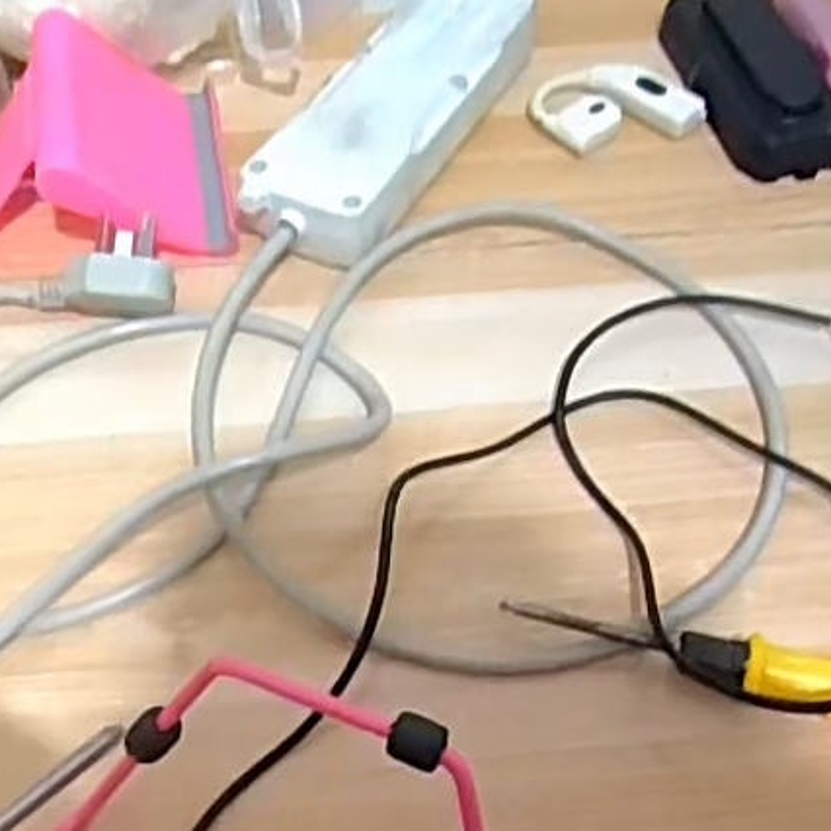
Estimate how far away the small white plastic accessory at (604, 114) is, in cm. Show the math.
Endpoints: (534, 124), (698, 95)
Physical size: about 7.0 cm
Size in the image = sqrt((698 - 534)^2 + (124 - 95)^2) = 167 px
Focal length: about 1170 px
Distance from the camera = focal length * physical size / size in the image = 1170 * 7.0 / 167 = 49.0 cm
